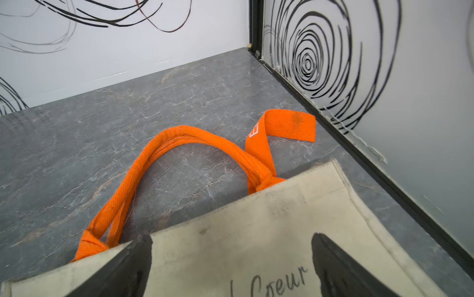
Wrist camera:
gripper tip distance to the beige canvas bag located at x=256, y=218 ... 7.2 cm
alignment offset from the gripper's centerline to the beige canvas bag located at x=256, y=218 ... right by 2.3 cm and down by 4.2 cm
